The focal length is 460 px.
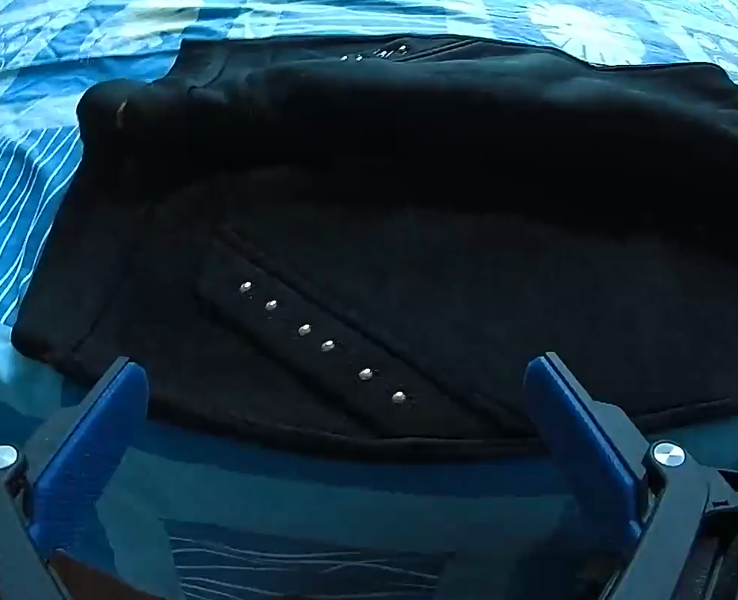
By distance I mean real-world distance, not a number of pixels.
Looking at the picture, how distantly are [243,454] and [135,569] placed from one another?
0.07 metres

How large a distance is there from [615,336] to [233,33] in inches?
14.36

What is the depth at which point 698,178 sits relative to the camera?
219 mm

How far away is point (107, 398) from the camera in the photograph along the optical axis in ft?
0.30

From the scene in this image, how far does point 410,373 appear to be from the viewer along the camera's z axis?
0.18 meters

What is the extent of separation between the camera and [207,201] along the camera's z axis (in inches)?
8.51

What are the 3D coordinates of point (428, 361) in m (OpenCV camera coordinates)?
(0.024, 0.025, 0.181)

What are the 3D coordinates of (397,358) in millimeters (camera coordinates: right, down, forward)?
(11, 23, 183)

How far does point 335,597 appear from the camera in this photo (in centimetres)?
14.9

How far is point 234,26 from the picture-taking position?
340 millimetres

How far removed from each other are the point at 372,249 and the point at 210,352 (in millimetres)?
83

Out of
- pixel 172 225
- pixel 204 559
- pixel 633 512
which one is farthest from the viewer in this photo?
pixel 172 225

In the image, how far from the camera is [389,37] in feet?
1.05

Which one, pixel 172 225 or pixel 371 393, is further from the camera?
pixel 172 225

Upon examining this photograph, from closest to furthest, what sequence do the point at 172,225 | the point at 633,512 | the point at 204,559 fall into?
1. the point at 633,512
2. the point at 204,559
3. the point at 172,225

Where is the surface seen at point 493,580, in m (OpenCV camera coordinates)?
(0.050, 0.112, 0.154)

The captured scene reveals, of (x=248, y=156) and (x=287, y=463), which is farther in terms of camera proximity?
(x=248, y=156)

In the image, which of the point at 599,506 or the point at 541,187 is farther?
the point at 541,187

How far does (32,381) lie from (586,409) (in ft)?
0.72

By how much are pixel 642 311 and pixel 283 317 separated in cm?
17.1

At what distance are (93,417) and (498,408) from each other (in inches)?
5.56

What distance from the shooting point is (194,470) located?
0.17 m

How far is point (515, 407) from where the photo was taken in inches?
6.81
